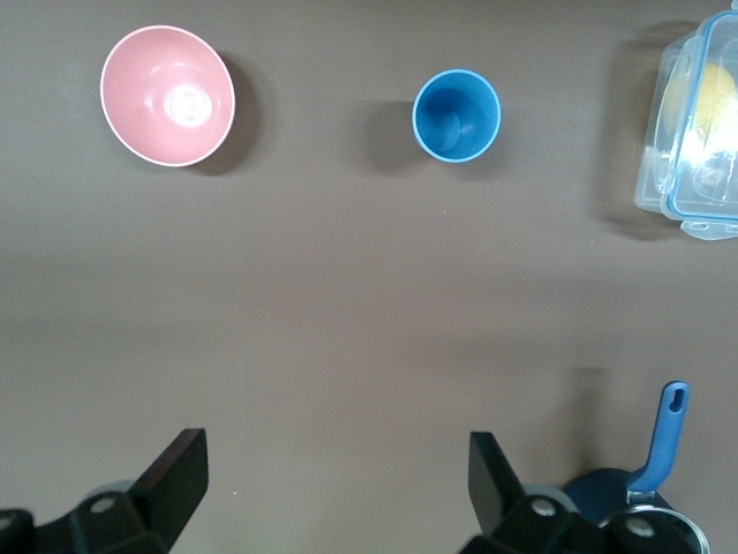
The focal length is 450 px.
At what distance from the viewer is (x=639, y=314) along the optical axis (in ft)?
1.883

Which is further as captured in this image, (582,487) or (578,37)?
(582,487)

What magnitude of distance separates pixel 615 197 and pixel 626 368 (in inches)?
8.96

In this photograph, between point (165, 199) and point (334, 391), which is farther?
point (334, 391)

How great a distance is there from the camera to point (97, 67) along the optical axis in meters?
0.495

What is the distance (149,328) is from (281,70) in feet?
1.155

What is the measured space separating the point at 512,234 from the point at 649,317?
217 mm

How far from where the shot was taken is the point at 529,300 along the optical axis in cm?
56.6

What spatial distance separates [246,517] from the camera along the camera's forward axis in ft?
2.043

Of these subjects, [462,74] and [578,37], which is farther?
[578,37]

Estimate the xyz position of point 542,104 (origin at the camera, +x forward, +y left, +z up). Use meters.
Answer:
(0.516, -0.199, 0.203)

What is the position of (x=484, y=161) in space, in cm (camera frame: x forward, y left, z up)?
(52.8, -13.4, 14.0)

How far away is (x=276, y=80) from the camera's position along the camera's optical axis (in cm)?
50.3

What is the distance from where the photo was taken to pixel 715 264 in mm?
562

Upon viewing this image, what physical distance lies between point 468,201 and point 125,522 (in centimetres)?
49.4

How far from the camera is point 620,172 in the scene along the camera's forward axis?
53.5 centimetres

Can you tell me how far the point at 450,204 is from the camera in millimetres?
538

